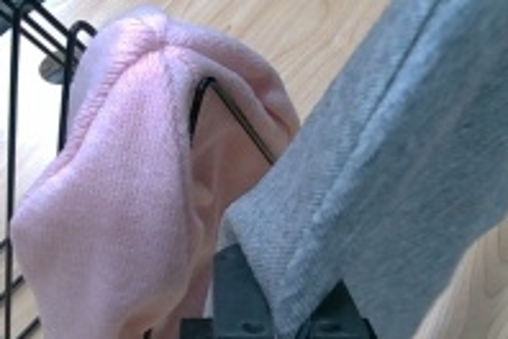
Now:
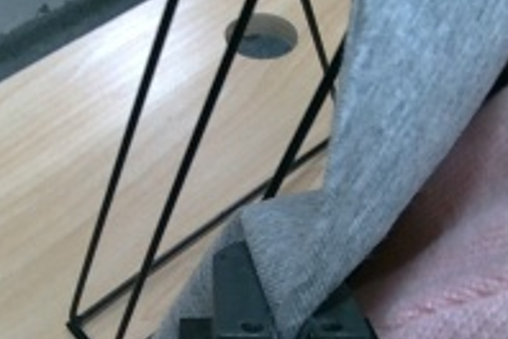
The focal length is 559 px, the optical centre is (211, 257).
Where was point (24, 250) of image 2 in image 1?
out of view
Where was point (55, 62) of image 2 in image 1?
out of view
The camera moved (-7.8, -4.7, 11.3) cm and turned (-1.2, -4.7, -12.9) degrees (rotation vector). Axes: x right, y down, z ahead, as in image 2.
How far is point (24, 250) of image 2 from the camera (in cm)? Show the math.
Same point in image 1: out of view, so can't triangulate
Depth: about 28.3 cm
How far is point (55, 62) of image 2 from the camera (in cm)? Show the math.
Same point in image 1: out of view, so can't triangulate
Depth: about 36.0 cm
